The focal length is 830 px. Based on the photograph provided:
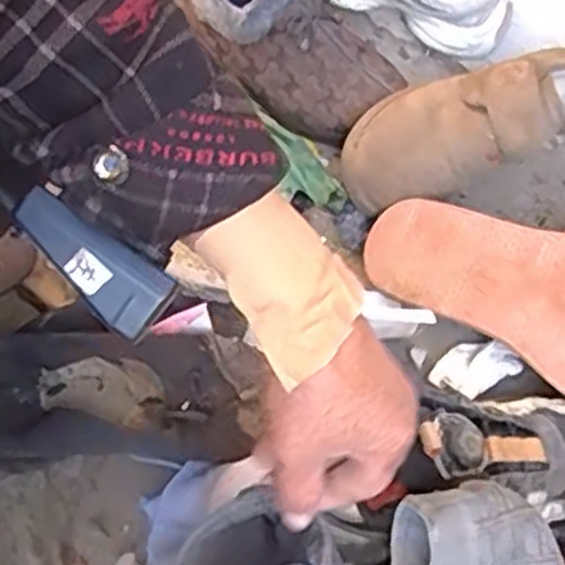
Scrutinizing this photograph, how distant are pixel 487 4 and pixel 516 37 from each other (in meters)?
0.069

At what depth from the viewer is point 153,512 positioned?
0.575 metres

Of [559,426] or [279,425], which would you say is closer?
[279,425]

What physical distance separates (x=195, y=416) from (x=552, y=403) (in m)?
0.240

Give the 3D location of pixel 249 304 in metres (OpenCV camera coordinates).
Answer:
(-0.013, 0.008, 0.324)

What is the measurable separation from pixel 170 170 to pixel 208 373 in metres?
0.314

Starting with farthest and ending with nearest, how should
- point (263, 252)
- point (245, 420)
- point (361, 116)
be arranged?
point (361, 116)
point (245, 420)
point (263, 252)

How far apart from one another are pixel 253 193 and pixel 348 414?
10.1cm

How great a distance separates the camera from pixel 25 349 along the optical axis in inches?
21.03

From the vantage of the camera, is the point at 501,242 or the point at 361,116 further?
the point at 361,116

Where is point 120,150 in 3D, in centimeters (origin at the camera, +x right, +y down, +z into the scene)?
(-5.6, -4.6, 28.5)

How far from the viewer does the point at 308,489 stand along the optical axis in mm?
370

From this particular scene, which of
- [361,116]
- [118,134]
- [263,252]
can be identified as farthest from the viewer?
[361,116]

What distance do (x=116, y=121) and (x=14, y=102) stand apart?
0.164 feet

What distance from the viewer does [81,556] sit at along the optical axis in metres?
0.564

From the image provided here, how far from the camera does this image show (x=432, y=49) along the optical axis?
78.0 cm

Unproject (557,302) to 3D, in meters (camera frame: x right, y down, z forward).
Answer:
(0.187, 0.013, 0.563)

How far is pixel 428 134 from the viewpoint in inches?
25.27

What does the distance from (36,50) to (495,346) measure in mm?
435

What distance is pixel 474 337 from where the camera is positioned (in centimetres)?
62.7

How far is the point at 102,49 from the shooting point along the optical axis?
283mm

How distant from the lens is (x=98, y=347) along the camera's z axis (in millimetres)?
565

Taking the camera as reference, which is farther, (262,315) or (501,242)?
(501,242)
